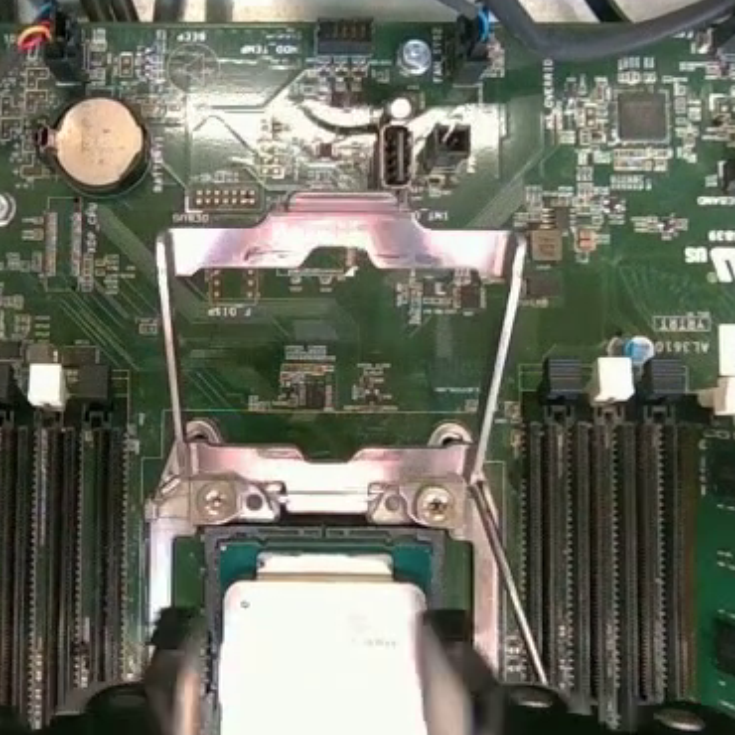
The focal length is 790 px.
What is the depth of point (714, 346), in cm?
17.3
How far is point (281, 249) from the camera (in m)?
0.176
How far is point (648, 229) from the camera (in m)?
0.176
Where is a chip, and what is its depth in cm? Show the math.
Position in the image: (640, 110)
Opposite edges: (616, 117), (666, 117)
Span in pixels = 666 - 616 = 50 px
True span ≈ 1.1 cm
Distance from the camera = focal length · true span / span in pixels = 790 · 1.1 / 50 = 17.4 cm
